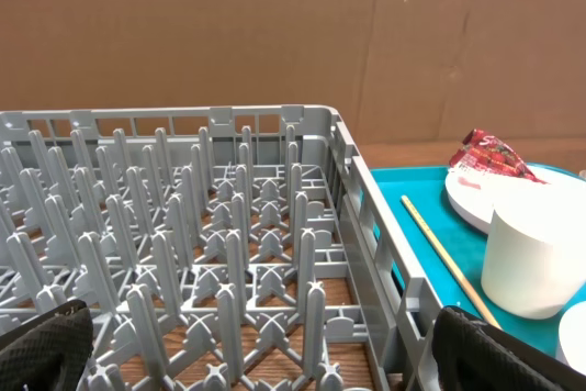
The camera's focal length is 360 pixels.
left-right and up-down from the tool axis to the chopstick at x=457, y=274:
Right: 0.18 meters / down: 0.14 meters
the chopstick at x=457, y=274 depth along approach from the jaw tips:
0.20 meters
